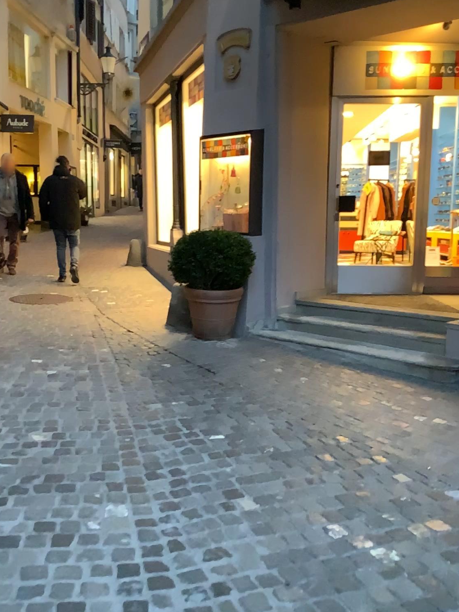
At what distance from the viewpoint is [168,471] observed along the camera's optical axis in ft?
10.2

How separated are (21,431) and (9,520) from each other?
39.2 inches

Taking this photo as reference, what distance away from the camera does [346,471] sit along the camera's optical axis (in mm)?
3196

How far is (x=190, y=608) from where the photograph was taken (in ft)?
6.78

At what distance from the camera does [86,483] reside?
2927 millimetres

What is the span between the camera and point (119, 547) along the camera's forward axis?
241 cm

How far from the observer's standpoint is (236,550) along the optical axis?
2422 millimetres

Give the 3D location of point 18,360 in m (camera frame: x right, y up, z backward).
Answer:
(-1.61, -0.42, -4.92)

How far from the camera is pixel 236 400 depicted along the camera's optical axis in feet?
13.9

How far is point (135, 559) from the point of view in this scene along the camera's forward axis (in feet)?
7.65

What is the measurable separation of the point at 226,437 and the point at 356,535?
3.73 feet

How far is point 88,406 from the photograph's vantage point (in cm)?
397

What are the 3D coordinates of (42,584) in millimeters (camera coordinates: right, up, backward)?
(-618, -924, -2155)

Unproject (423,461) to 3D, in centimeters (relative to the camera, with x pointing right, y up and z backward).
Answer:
(99, -80, -335)
